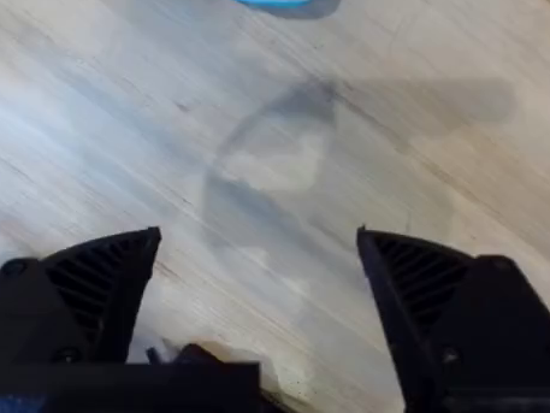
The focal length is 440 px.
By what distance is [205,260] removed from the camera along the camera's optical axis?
0.377 metres

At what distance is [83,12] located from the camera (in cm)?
32.9

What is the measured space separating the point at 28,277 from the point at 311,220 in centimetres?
25.4

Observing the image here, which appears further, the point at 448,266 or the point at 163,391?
the point at 448,266

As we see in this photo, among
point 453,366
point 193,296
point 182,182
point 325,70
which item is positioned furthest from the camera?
point 193,296

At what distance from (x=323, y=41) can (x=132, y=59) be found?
5.76 inches

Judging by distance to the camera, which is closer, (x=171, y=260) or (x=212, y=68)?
(x=212, y=68)

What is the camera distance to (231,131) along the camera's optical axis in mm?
346

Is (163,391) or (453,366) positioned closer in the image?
(163,391)

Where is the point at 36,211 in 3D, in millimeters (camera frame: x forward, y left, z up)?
(375, 208, -4)

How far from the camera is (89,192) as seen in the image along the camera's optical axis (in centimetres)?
36.7

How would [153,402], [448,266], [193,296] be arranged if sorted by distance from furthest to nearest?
[193,296], [448,266], [153,402]

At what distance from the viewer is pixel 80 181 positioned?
1.197 ft

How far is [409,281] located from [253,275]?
23.8 centimetres

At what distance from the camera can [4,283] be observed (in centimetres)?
12.8

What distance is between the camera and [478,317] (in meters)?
0.126

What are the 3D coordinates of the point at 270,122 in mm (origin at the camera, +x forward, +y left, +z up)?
(343, 4, 66)

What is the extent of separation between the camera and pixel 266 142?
1.139 feet

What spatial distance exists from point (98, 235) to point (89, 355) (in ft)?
0.959

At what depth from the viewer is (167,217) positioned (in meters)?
0.368

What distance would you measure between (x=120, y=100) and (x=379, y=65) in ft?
0.661

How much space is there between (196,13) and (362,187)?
7.22 inches

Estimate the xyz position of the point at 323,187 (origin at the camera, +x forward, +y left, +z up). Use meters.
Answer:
(0.354, -0.038, 0.016)
